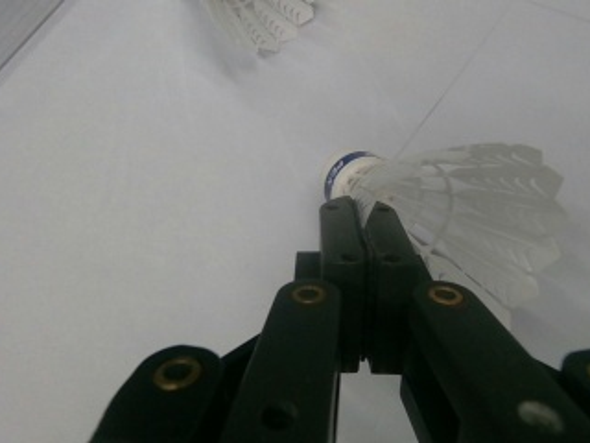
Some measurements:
| distance from camera to the surface at (242,45) | 20.9 cm |
| distance camera to the surface at (8,179) | 22.9 cm |
| point-to-point distance the surface at (259,144)–the surface at (242,45) | 6.1 cm |
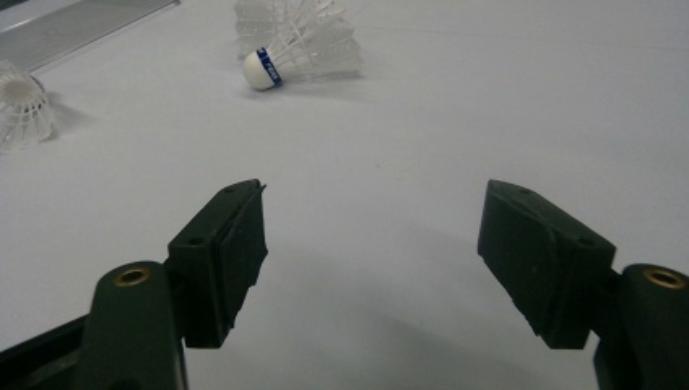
| distance from camera to the surface at (203,101) | 25.0 cm |
| distance camera to the surface at (420,307) | 12.9 cm |
| point-to-point distance the surface at (343,46)–the surface at (420,307) | 16.9 cm |
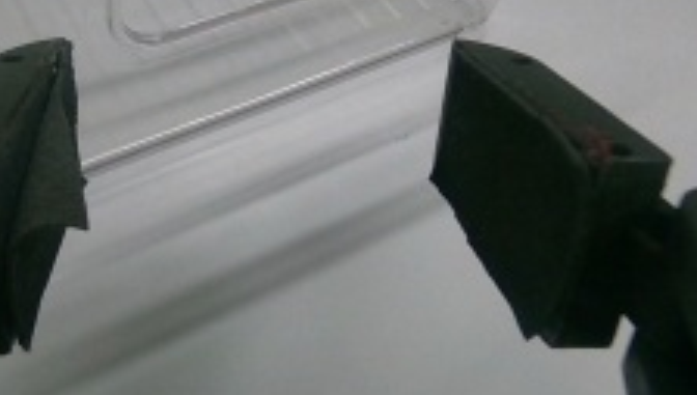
| distance from camera to the surface at (412,57) | 19.1 cm |
| distance camera to the surface at (533,38) | 20.8 cm |
| point-to-point distance the surface at (247,122)–the surface at (368,194) | 3.4 cm |
